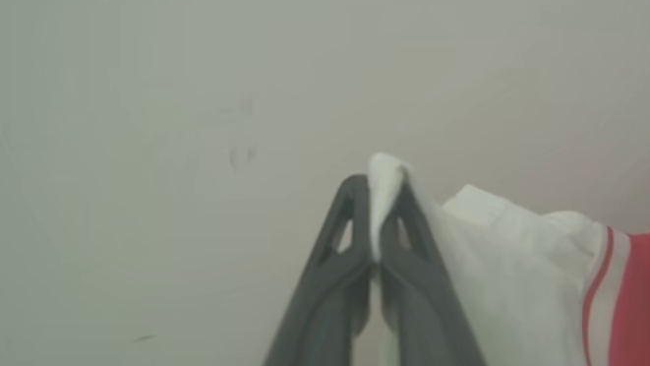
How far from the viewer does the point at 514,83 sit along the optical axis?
349 mm

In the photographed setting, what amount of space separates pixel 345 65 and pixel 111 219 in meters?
0.188

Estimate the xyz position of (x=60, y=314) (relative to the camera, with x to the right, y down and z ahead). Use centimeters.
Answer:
(-17.8, 8.9, 35.3)

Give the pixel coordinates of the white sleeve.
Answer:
(521, 287)

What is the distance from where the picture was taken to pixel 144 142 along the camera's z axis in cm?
33.1

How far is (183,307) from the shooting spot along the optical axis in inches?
14.23

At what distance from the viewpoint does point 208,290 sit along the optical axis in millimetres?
361

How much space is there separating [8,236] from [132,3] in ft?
0.560

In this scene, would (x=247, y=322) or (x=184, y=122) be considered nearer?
(x=184, y=122)

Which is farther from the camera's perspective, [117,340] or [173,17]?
[117,340]

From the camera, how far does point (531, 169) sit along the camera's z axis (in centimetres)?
36.8

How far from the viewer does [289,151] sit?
1.124 feet

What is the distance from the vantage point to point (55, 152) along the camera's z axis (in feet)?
1.071

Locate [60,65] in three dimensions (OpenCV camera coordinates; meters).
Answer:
(-0.163, -0.073, 0.314)

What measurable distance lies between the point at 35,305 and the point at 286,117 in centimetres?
21.0

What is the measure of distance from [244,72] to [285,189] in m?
0.086

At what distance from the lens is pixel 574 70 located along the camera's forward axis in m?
0.352

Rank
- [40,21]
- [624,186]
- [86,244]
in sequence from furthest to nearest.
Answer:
[624,186] → [86,244] → [40,21]
